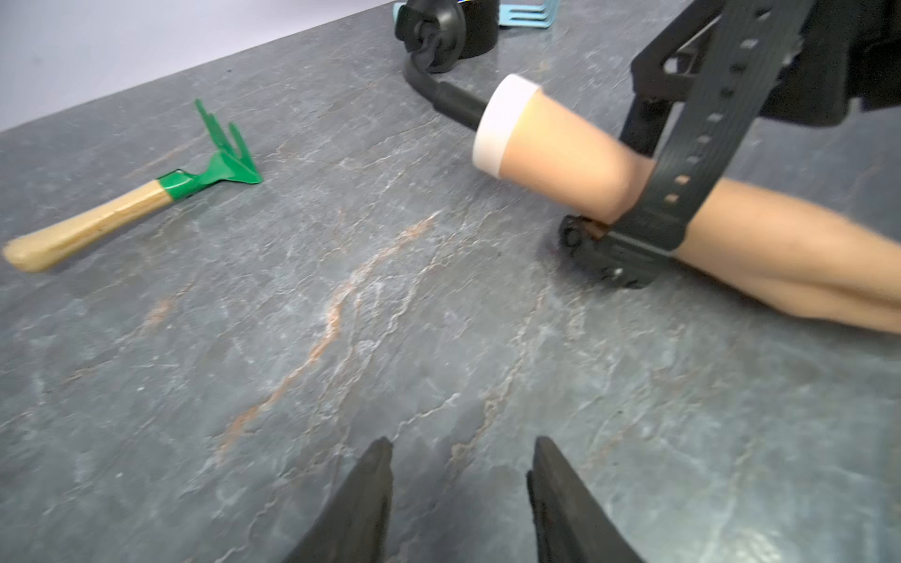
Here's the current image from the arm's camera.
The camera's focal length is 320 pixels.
- How far apart are the fingertips and the black watch at (x=609, y=254)? In cm, please. A rough figure will do. Don't use digits.
- Eleven centimetres.
- I want to point straight at the forearm at (x=561, y=146). In my camera view, up or down?
- Up.
- How far is the forearm at (x=561, y=146) displaced sideways from the gripper fingers? In cm, please. A rough figure will do. Don't use digits.
- Right five centimetres.
